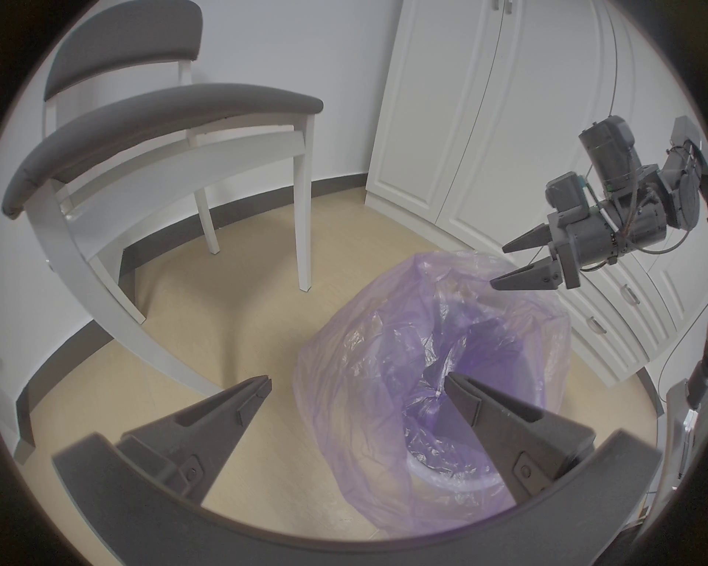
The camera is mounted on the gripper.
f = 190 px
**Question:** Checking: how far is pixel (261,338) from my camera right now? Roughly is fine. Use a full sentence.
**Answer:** Seen from the camera, pixel (261,338) lies at a depth of 41 centimeters.

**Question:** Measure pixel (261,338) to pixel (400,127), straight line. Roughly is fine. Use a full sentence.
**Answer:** Going straight from pixel (261,338) to pixel (400,127) covers 90 centimeters.

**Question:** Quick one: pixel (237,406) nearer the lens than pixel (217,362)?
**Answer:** yes

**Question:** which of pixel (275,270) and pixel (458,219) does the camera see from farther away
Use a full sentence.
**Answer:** Depth comparison of pixel (275,270) and pixel (458,219): the farther is pixel (458,219).

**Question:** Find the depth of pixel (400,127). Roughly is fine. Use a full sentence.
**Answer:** Relative to the camera, pixel (400,127) sits at a depth of 63 centimeters.

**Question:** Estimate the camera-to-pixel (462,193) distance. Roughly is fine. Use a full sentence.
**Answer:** Along the camera's viewing axis, pixel (462,193) is 61 centimeters out.

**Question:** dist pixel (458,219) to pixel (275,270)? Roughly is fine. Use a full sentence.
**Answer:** In the real scene, pixel (458,219) and pixel (275,270) are separated by 70 centimeters, point to point.

